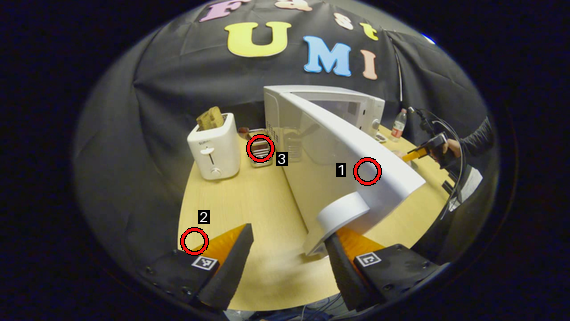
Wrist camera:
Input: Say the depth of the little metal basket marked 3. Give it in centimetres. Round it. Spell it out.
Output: forty-five centimetres
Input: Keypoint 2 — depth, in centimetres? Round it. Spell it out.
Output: twenty-five centimetres
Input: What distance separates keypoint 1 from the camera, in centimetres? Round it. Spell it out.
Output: ten centimetres
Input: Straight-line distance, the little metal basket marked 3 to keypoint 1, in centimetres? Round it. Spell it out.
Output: thirty-nine centimetres
